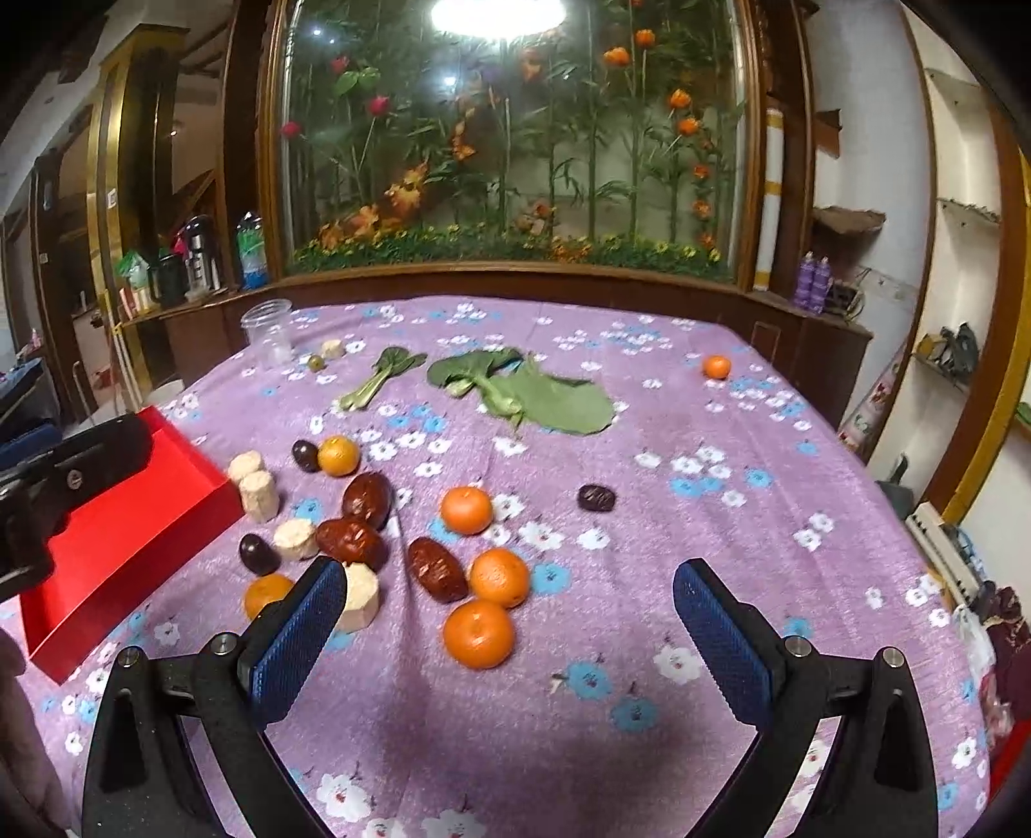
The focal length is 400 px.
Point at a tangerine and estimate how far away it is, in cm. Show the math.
Location: (467, 510)
Endpoints: (440, 510), (492, 510)
Span in pixels = 492 − 440 = 52 px
Real span ≈ 3.3 cm
Depth = focal length × real span ÷ span in pixels = 400 × 3.3 ÷ 52 = 25.4 cm
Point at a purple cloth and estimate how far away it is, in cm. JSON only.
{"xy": [606, 728], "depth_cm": 14.6}
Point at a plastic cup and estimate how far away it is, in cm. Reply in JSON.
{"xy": [266, 321], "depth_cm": 44.6}
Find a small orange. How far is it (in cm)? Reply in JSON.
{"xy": [477, 632], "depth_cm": 16.7}
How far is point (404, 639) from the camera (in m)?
0.18
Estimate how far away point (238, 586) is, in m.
0.20
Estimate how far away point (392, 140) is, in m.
1.04
